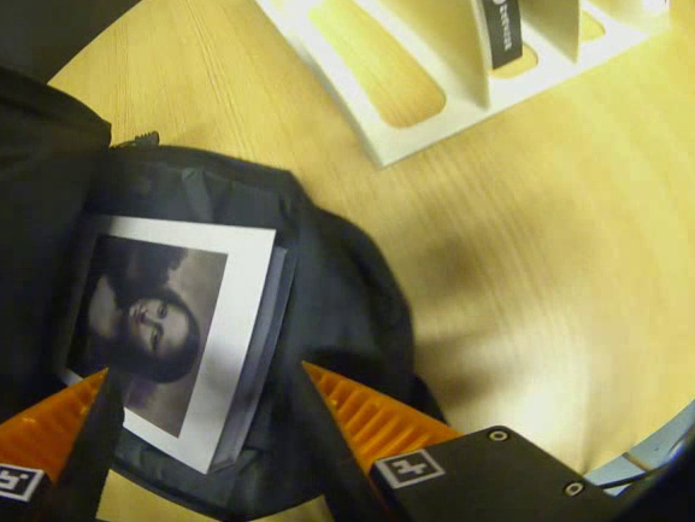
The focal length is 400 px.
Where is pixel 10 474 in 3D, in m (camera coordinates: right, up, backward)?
(-0.063, -0.058, -0.048)

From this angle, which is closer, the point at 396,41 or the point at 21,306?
the point at 21,306

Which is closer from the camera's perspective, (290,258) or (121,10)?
(290,258)

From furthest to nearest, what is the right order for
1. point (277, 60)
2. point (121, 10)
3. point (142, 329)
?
1. point (121, 10)
2. point (277, 60)
3. point (142, 329)

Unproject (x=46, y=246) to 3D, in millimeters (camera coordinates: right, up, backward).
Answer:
(-181, 6, -185)

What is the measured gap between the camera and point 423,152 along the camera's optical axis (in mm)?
246

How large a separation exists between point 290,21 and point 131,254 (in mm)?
277

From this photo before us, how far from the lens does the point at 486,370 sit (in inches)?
8.15

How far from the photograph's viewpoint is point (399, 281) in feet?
0.775

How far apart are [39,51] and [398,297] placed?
0.666 metres

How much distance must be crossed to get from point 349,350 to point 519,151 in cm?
16.9

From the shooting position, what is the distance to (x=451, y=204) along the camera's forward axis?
234mm

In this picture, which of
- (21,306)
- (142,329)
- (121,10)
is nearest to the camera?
(21,306)

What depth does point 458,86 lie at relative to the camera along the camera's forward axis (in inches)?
9.74

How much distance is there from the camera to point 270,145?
28.0 cm

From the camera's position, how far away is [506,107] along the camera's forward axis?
233mm

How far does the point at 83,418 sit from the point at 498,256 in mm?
218

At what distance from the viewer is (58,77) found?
0.448 metres

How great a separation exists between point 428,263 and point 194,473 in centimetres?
21.8

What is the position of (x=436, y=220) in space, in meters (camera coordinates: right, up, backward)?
(0.056, 0.026, -0.235)

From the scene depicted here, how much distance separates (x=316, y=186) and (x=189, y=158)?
0.095 metres

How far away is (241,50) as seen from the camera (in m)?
0.314
